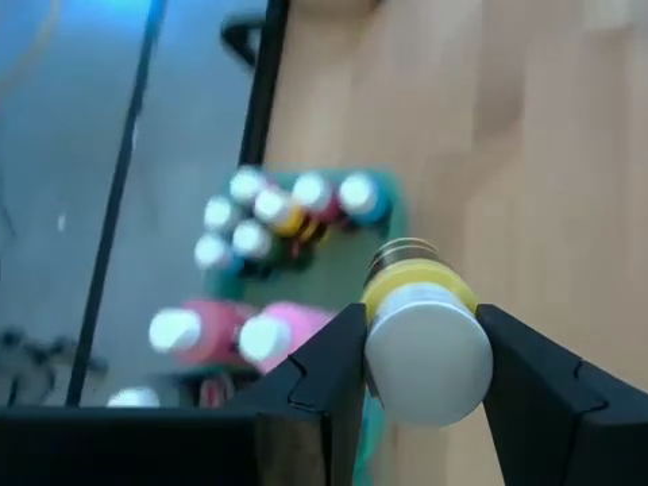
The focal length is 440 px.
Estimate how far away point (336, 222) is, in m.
0.404
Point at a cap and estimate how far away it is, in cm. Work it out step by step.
Pixel: (177, 324)
Opposite edges: (149, 330), (201, 330)
Size in pixels = 201 - 149 = 52 px
True size ~ 3.5 cm
Depth = focal length * true size / size in pixels = 440 * 3.5 / 52 = 29.6 cm
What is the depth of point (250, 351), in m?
0.279
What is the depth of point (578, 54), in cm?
42.2
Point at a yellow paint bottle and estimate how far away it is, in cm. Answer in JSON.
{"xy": [429, 359], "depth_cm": 8.7}
